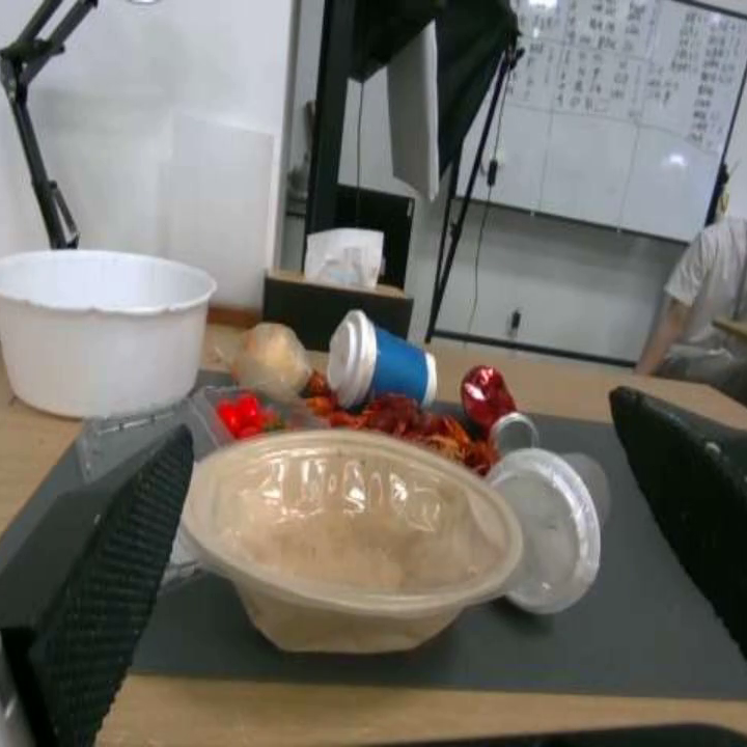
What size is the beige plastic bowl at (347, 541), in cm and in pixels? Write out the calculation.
True span ≈ 18.6 cm
Endpoints: (186, 541), (523, 541)
Span in pixels = 523 - 186 = 337 px
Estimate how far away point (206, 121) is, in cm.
69.2
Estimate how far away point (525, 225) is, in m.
2.851
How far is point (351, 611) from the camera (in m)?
0.226
